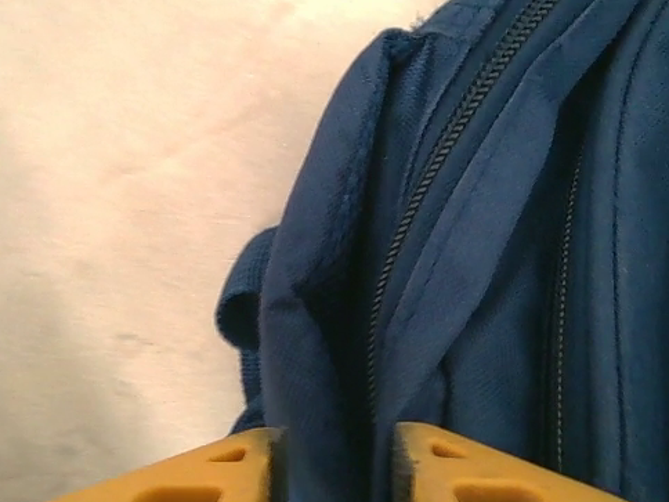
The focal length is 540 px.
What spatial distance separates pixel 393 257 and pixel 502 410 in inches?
2.06

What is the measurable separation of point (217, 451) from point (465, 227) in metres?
0.066

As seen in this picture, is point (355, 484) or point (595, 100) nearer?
point (355, 484)

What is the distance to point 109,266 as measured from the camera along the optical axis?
0.158 m

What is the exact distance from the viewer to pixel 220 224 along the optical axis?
0.158 meters

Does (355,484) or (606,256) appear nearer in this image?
(355,484)

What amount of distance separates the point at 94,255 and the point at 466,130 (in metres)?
0.111

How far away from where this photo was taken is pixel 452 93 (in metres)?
0.119

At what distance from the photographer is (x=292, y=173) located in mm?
159

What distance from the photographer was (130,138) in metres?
0.164

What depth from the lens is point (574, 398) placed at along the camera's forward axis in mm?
130

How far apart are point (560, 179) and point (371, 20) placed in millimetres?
75

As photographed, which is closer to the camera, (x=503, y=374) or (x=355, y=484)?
(x=355, y=484)

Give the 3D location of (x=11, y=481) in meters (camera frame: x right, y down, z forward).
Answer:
(-0.090, 0.065, 0.150)

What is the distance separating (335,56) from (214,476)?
0.425 feet

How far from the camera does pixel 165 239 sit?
159mm

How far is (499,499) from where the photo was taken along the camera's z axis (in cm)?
7.1

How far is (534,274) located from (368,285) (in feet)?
0.177

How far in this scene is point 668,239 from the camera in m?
0.144

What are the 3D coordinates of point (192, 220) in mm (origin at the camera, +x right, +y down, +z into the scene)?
(-41, -9, 159)

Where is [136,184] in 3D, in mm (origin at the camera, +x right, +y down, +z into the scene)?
(-59, -20, 162)
